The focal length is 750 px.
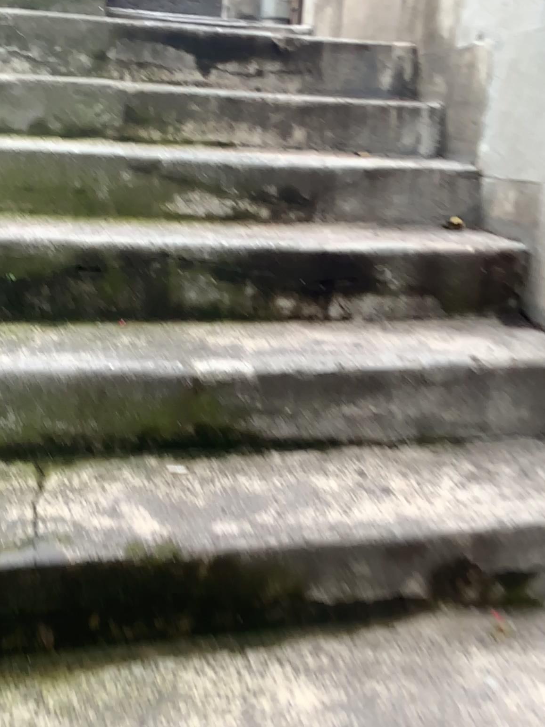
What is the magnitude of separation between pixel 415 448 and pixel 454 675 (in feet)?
1.47

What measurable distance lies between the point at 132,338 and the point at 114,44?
1.30m

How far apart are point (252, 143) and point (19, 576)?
1399 millimetres

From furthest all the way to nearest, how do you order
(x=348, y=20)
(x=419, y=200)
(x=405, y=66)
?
(x=348, y=20) > (x=405, y=66) > (x=419, y=200)

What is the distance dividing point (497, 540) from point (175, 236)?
2.99 ft

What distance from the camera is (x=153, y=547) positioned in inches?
42.4

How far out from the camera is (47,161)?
5.74 ft

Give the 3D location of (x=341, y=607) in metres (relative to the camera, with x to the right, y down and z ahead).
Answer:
(0.11, 0.38, 1.18)

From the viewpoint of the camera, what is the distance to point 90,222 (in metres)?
1.66

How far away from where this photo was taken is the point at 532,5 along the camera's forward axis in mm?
1743

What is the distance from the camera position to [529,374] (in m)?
1.49

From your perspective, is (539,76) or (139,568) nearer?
(139,568)

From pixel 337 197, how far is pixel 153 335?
0.71 meters

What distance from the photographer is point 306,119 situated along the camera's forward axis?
7.05ft

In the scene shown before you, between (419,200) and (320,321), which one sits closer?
(320,321)

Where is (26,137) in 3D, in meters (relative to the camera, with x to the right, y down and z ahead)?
(-0.63, -0.58, 1.91)

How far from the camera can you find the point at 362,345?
148 cm

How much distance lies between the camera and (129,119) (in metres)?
2.01

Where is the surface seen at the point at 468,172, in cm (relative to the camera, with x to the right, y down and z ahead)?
(51, -50, 198)

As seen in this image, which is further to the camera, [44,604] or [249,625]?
[249,625]

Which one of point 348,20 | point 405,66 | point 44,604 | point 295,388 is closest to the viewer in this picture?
point 44,604

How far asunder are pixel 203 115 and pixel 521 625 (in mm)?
1507

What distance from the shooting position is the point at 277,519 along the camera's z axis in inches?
45.9
